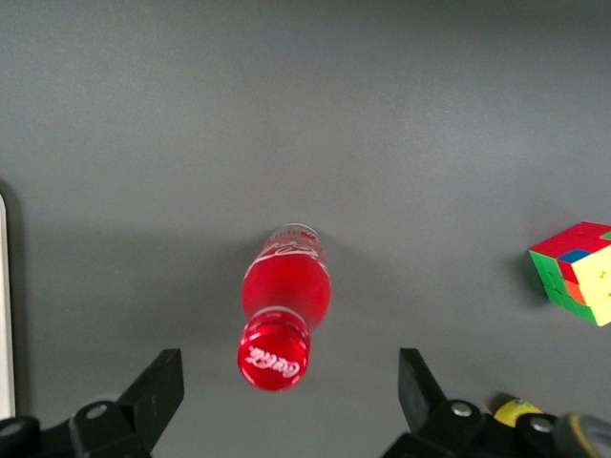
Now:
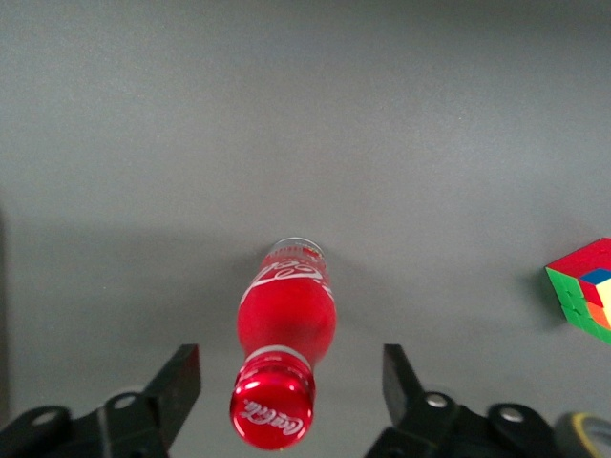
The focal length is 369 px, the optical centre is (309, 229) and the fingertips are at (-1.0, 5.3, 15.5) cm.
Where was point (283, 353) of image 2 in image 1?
[282, 311]
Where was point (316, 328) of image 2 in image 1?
[312, 296]
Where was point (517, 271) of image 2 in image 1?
[502, 254]
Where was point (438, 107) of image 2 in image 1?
[426, 100]
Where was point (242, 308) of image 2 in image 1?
[245, 281]
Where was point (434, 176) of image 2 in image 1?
[424, 165]
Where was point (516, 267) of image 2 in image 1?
[501, 250]
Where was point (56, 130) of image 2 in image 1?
[71, 125]
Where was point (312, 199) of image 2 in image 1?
[309, 188]
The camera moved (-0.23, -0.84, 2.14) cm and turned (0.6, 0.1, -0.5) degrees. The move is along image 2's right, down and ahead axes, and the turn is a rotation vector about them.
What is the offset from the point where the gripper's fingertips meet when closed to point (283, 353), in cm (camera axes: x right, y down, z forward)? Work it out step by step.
In image 1: (282, 311)
Lens distortion: small
Without the rotation = (282, 311) rotated by (-0.6, -0.1, 0.5) degrees = (281, 315)
Disparity in y = 315 - 353 = -38 px
Pixels from centre = 315 - 229 = 86 px
Depth = (focal length × move down - pixels from centre × move ahead) / disparity = (369 × (-0.84) - 86 × 2.14) / (-38) = (-309.96 - 184.04) / (-38) = -494 / (-38) = 13.0 cm
Right of the camera = (x - centre x) × depth / focal length = (283 - 309) × 13.0 / 369 = -0.9 cm
Down from the camera = (y - centre y) × depth / focal length = (353 - 229) × 13.0 / 369 = 4.4 cm
Offset = (right, down, depth) - fingertips = (-0.9, 4.4, 13.0) - (-1.0, 5.3, 15.5) = (0.1, -0.9, -2.5) cm
Between the fingers? maybe
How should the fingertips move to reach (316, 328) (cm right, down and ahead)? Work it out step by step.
In image 1: (312, 296)
Lens distortion: small
Without the rotation = (312, 296) rotated by (-0.6, -0.1, 0.5) degrees = (311, 300)
Disparity in y = 300 - 328 = -28 px
Pixels from centre = 300 - 229 = 71 px
Depth = (focal length × move down - pixels from centre × move ahead) / disparity = (369 × (-0.84) - 71 × 2.14) / (-28) = (-309.96 - 151.94) / (-28) = -461.9 / (-28) = 16.5 cm
Right of the camera = (x - centre x) × depth / focal length = (316 - 309) × 16.5 / 369 = 0.3 cm
Down from the camera = (y - centre y) × depth / focal length = (328 - 229) × 16.5 / 369 = 4.4 cm
Offset = (right, down, depth) - fingertips = (0.3, 4.4, 16.5) - (-1.0, 5.3, 15.5) = (1.3, -0.9, 1.0) cm
Between the fingers? maybe
